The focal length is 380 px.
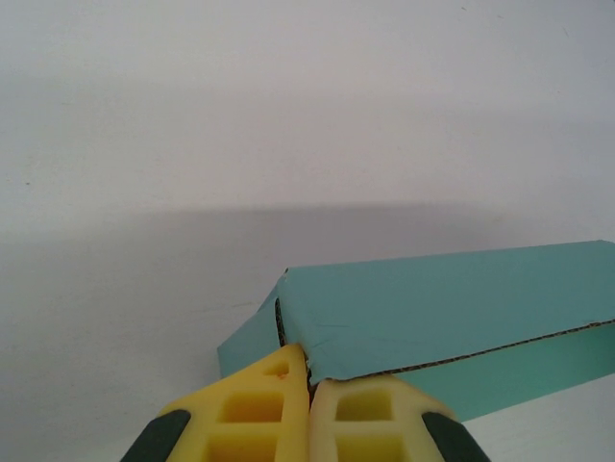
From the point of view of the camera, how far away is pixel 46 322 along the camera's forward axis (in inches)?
6.35

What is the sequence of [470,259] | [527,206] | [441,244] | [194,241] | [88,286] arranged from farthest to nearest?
[527,206] > [441,244] > [194,241] > [88,286] > [470,259]

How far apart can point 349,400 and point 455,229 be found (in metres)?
0.21

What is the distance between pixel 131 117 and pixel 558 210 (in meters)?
0.32

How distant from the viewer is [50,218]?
176 mm

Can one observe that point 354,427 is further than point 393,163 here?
No

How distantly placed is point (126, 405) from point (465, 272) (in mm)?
148

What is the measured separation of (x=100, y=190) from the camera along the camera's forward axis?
189 mm

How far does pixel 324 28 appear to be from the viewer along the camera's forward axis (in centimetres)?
28.6

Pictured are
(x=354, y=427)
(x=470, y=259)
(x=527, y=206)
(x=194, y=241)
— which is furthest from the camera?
(x=527, y=206)

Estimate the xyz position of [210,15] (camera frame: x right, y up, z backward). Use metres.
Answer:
(-0.063, 0.146, -0.253)

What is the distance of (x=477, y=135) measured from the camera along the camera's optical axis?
0.987 ft

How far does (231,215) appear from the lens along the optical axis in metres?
0.21

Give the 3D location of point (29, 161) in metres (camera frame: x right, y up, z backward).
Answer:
(-0.134, 0.034, -0.182)

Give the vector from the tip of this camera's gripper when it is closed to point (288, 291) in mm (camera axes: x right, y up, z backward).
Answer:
(-6, 19, -7)

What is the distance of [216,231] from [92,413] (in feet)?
0.32

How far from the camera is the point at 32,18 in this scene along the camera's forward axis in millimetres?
209

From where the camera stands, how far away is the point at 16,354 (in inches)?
6.06

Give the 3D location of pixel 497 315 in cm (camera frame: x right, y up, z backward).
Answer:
(5.6, -2.4, -10.9)

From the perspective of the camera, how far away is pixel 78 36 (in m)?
0.21

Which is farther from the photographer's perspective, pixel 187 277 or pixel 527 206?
pixel 527 206

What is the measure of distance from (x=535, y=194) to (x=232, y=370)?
0.27 meters

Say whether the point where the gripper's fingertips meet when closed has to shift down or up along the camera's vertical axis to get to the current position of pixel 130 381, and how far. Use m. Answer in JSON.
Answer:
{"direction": "down", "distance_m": 0.031}

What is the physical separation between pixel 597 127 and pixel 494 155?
0.16 metres

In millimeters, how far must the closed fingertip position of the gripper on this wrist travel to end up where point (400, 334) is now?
24

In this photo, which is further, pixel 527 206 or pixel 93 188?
pixel 527 206

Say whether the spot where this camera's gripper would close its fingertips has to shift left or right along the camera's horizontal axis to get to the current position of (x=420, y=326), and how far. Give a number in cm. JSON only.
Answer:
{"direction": "right", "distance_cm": 2.8}
